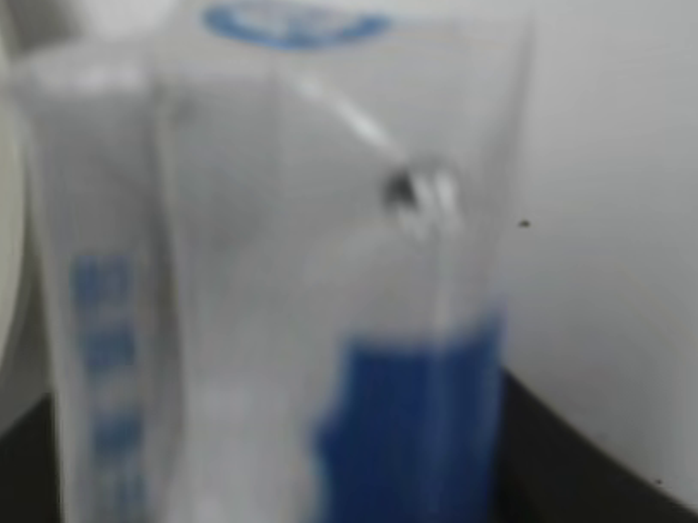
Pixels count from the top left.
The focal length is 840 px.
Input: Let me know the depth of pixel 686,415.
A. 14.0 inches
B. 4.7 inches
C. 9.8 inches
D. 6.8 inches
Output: D
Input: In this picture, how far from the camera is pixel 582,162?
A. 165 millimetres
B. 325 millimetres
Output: A
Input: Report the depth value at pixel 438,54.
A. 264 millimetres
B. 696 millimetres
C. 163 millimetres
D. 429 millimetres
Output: C
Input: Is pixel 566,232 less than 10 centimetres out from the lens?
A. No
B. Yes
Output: A
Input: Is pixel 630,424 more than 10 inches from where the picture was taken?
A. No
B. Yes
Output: A
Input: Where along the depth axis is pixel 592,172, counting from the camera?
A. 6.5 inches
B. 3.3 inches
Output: A
